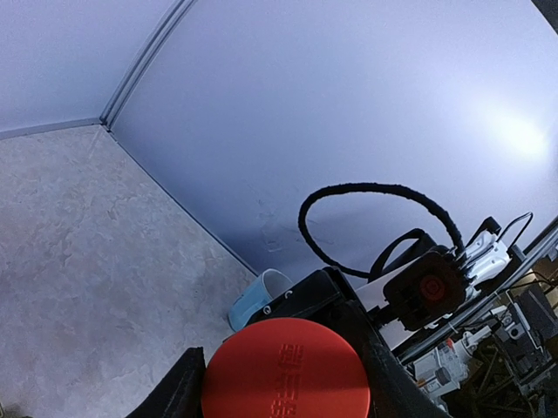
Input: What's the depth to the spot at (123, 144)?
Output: Approximately 72.7 cm.
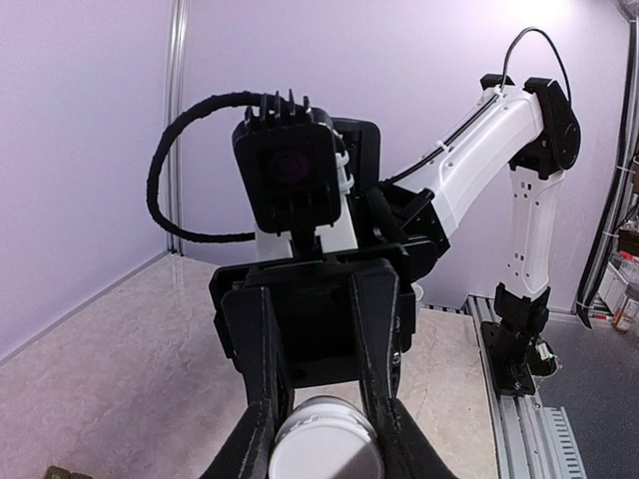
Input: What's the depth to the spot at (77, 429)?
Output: Approximately 31.6 cm.
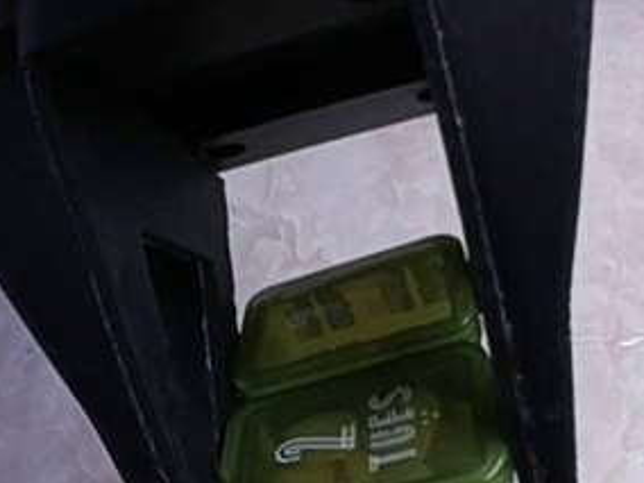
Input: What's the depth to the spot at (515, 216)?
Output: Approximately 8.6 cm.
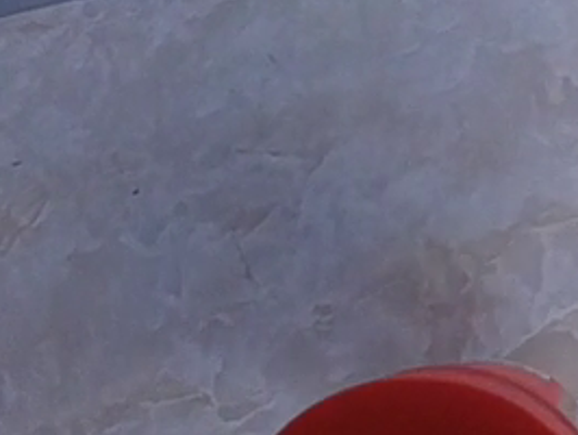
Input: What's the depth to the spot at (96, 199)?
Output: Approximately 31.3 cm.
